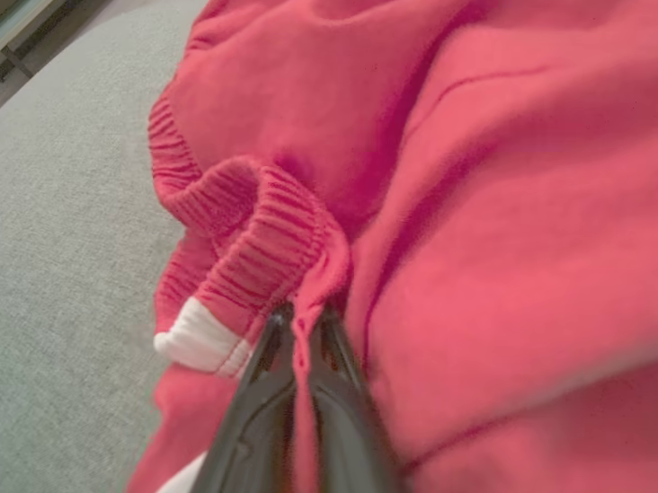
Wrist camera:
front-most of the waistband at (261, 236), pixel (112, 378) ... The waistband at (261, 236).
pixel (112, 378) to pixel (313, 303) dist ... 4 inches.
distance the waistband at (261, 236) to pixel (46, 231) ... 7 inches.
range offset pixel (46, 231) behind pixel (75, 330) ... 2 inches.
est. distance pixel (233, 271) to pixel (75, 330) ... 4 inches.
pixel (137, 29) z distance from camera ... 14 inches.
